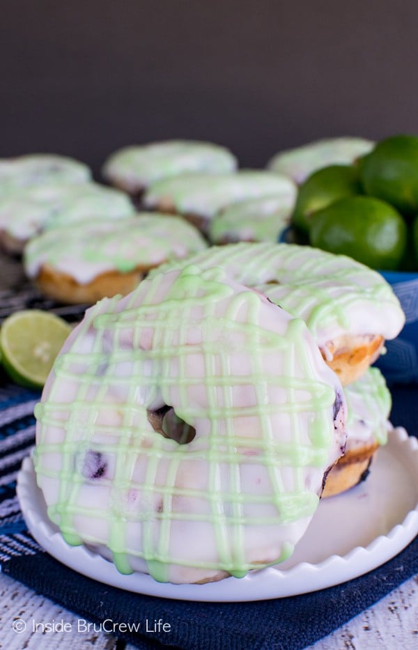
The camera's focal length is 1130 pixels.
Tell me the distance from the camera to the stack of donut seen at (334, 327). 379mm
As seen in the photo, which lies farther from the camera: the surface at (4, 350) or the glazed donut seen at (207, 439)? The surface at (4, 350)
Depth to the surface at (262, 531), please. 332mm
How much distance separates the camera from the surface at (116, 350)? 351mm
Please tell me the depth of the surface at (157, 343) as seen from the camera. 346mm
